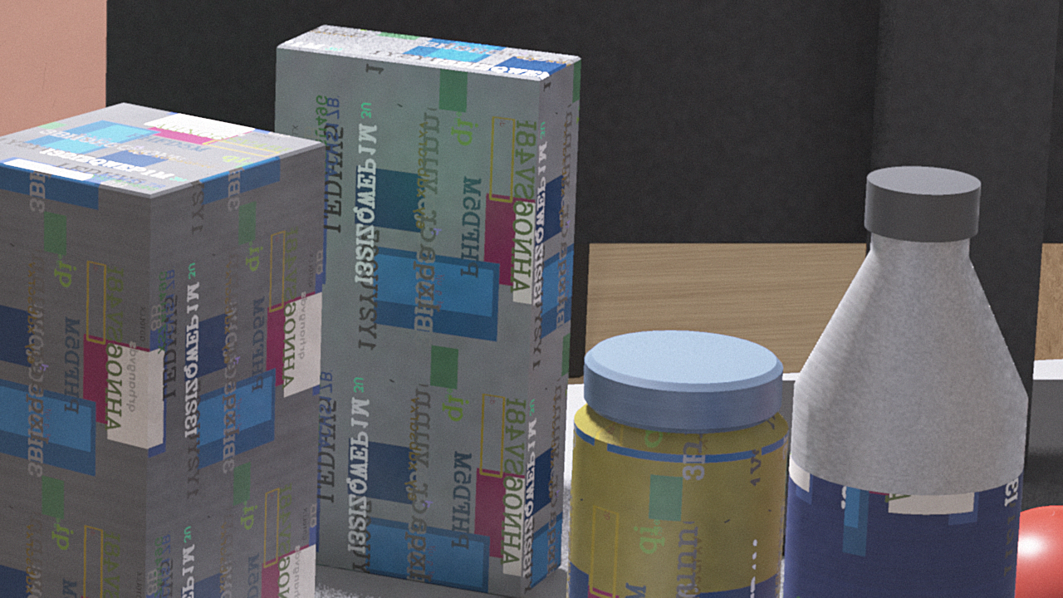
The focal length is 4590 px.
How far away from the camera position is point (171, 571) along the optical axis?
1.192m

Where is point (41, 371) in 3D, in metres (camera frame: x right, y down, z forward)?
(-0.127, 0.019, 1.188)

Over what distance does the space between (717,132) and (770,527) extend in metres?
0.250

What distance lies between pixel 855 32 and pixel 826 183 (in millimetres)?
53

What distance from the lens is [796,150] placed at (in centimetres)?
155.3

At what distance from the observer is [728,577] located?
52.03 inches

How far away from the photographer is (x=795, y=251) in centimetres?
493.7

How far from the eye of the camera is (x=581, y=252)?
441.2cm

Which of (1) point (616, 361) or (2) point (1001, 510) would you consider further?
(1) point (616, 361)

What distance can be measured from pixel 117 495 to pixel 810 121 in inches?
17.07

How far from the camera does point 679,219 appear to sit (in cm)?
155.4

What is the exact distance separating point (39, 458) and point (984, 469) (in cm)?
24.8

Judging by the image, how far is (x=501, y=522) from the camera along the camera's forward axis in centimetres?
145.2

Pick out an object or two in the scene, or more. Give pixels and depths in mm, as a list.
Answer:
- jar (678,469): 1309 mm
- bottle (908,415): 1199 mm

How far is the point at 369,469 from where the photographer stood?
1.465m

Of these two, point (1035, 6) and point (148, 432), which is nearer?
point (148, 432)

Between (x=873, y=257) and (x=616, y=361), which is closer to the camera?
(x=873, y=257)

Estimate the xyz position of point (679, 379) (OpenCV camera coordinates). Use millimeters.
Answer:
(42, 23, 1309)
